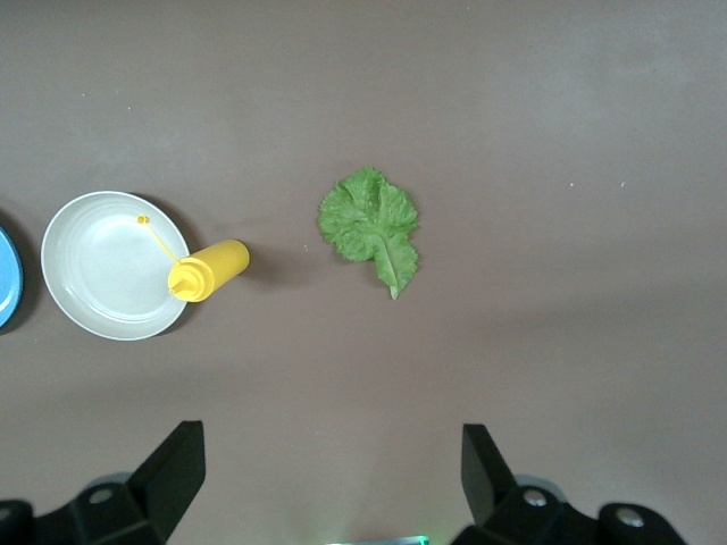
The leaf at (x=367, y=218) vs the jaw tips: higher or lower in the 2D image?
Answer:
higher
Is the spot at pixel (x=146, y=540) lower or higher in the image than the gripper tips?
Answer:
lower
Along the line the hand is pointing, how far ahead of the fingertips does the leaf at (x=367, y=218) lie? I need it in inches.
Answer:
16 inches
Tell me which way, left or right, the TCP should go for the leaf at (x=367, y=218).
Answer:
right
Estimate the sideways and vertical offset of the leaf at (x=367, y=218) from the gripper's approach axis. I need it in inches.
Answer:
1 inch right, 3 inches up
